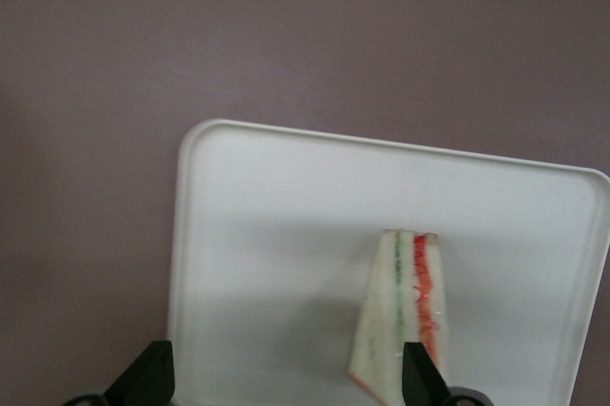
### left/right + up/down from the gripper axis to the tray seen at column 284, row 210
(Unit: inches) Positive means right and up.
[-0.7, +1.3]

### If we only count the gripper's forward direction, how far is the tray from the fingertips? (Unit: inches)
7.1

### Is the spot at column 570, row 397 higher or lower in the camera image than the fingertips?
lower

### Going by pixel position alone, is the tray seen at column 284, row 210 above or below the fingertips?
above

